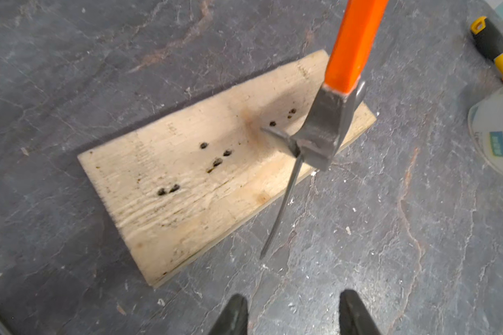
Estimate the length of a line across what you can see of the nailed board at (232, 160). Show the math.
Real span ≈ 8.0 cm
Endpoints: (200, 101), (259, 210)
Span in the image = √((259 − 200)² + (210 − 101)²) = 124 px
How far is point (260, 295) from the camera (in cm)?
19.0
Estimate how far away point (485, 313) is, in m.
0.250
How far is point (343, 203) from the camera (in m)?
0.242
